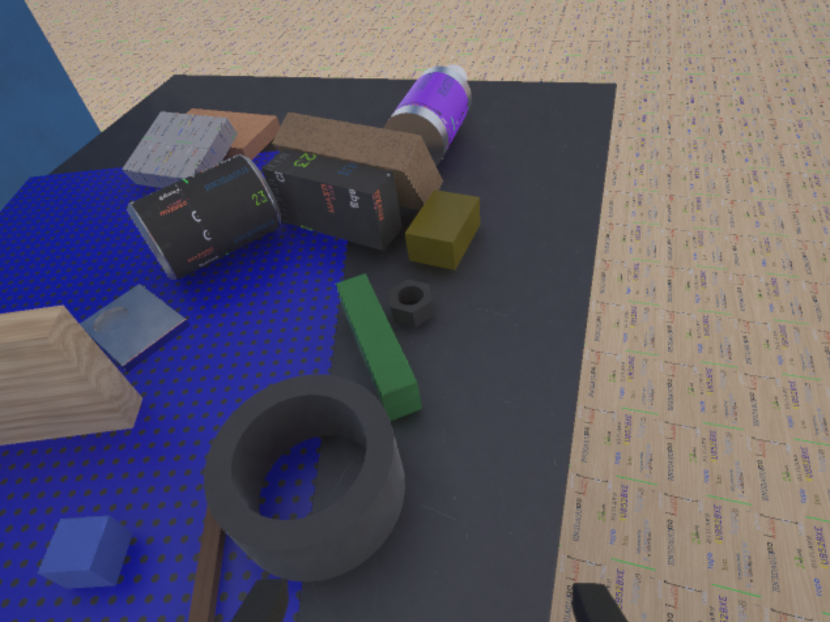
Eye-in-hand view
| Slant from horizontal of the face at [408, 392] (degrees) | 89 |
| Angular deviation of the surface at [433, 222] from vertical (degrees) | 90 |
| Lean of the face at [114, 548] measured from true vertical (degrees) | 0 |
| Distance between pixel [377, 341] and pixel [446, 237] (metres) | 0.12 |
